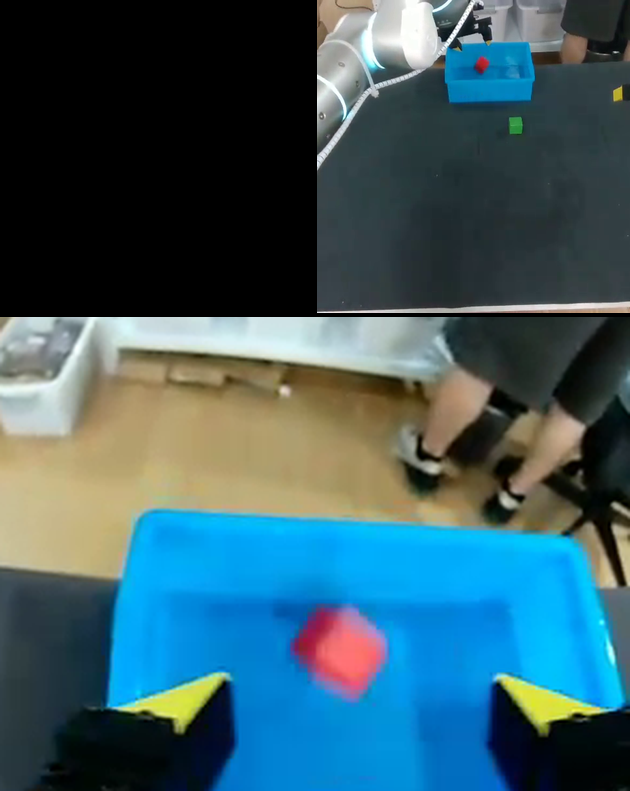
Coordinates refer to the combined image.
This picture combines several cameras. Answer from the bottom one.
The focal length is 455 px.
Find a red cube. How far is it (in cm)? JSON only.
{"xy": [338, 649], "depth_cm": 20.2}
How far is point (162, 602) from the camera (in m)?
0.21
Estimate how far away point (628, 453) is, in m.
0.90
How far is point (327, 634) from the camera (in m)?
0.20
